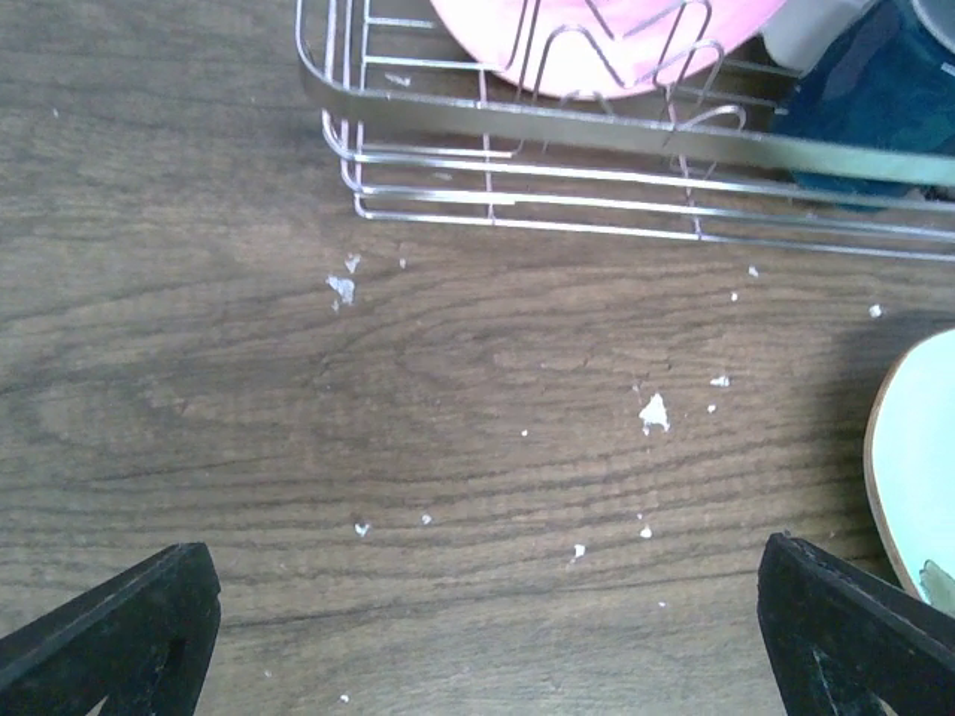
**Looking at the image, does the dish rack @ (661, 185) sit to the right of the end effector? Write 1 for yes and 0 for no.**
1

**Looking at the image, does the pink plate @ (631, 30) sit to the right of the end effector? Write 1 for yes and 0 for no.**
1

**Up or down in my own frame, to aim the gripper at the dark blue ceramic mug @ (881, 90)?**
Up.

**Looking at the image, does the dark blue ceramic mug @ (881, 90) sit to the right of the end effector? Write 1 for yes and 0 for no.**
1

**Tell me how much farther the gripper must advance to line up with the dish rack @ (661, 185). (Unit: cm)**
28.2cm.

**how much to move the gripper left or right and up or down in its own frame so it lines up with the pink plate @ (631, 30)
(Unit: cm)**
7.9cm right, 10.3cm up.

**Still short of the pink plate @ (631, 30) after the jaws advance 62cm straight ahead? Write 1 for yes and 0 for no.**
0

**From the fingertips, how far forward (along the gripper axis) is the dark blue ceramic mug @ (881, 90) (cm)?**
22.9cm.

